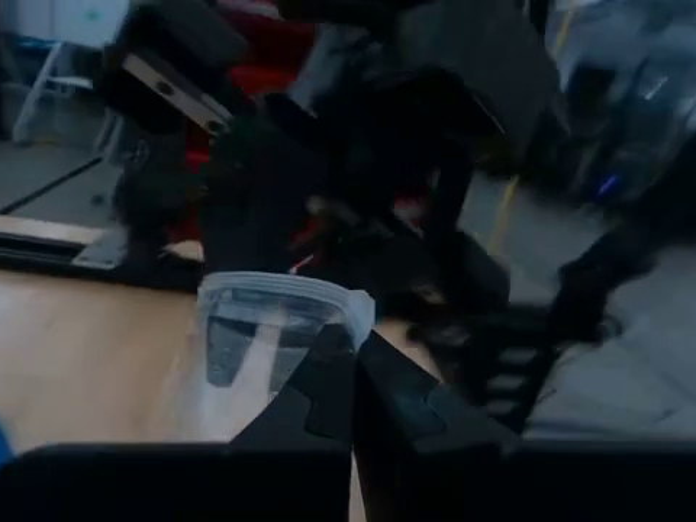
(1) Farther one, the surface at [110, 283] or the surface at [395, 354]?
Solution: the surface at [110, 283]
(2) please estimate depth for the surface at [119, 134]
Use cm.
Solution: 275.1 cm
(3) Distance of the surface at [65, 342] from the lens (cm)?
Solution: 43.8 cm
